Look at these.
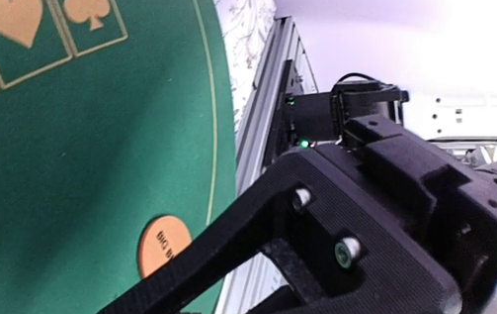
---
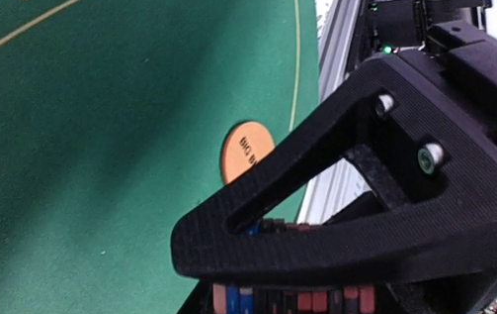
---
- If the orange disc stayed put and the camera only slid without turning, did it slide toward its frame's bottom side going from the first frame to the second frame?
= yes
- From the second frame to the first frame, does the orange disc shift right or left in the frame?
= left
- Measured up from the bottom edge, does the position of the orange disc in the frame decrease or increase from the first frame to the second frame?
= increase
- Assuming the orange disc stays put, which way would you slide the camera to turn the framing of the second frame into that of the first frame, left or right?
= right
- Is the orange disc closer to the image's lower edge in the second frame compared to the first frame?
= no
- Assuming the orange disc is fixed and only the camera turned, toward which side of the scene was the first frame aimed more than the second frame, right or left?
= right
